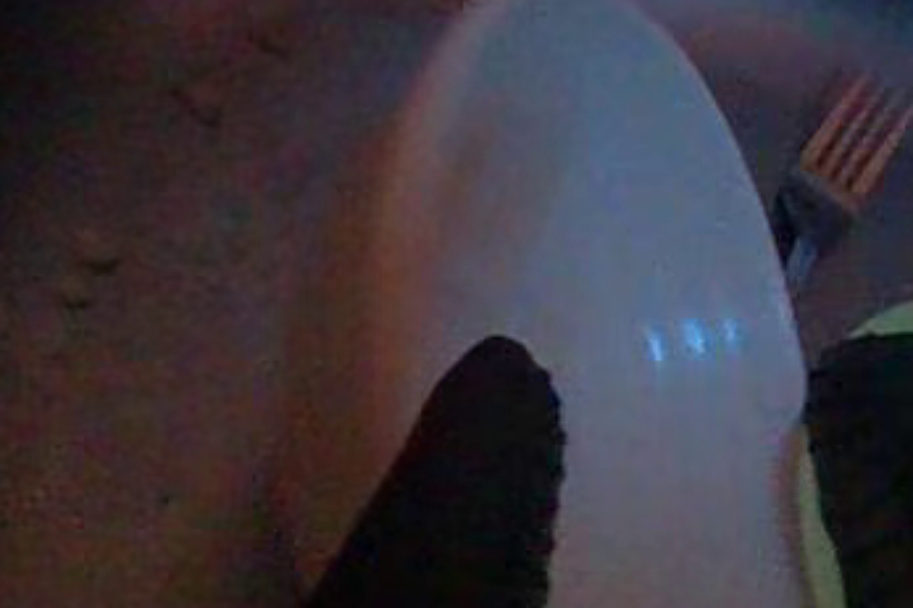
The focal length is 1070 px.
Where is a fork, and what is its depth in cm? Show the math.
Pixel: (848, 148)
Edges: (799, 160), (866, 201)
Apparent size = √((866 - 799)² + (201 - 160)²) = 79 px
Real size ≈ 2.4 cm
Depth = focal length · real size / apparent size = 1070 · 2.4 / 79 = 32.5 cm
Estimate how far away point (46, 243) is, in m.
0.21
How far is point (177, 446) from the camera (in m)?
0.21
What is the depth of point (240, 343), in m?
0.23
